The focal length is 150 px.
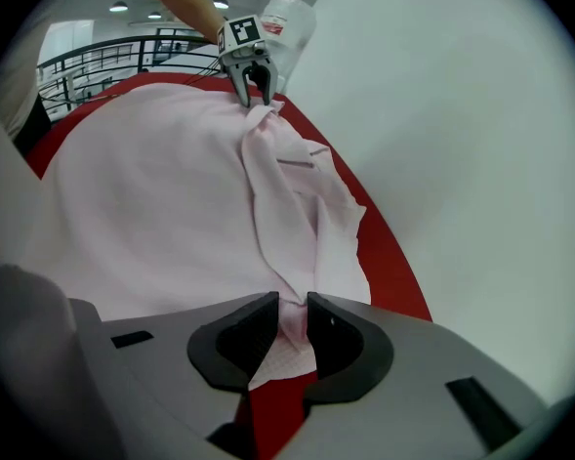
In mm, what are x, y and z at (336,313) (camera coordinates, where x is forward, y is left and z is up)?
(80, -29, -50)

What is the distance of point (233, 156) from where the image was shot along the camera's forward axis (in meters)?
0.20

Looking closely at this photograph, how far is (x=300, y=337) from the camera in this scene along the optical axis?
119mm

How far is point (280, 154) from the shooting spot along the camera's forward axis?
25.2cm

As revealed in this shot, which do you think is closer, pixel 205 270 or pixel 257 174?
pixel 205 270

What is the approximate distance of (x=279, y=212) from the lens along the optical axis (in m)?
0.17

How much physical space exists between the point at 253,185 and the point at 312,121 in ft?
1.68

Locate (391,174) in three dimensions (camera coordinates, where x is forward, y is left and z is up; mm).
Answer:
(284, -241, 127)

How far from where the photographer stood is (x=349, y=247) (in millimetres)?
192

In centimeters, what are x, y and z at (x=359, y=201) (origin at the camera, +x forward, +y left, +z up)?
(30.2, -15.9, 6.2)

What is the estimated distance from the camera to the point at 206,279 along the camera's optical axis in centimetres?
10.6

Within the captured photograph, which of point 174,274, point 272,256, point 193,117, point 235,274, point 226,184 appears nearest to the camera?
point 174,274

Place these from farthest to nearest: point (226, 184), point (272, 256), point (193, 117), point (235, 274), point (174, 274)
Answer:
1. point (193, 117)
2. point (226, 184)
3. point (272, 256)
4. point (235, 274)
5. point (174, 274)

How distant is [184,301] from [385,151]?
0.44 metres

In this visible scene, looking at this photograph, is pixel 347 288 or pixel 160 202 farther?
pixel 347 288

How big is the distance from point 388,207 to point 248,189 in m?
0.31

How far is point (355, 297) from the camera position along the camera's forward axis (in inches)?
6.02

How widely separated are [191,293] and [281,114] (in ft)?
1.78

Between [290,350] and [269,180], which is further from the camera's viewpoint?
[269,180]

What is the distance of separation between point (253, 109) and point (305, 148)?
0.15m

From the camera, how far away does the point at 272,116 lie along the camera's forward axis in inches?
11.84

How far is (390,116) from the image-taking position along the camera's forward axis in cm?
25.5

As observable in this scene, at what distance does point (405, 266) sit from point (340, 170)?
0.890 feet
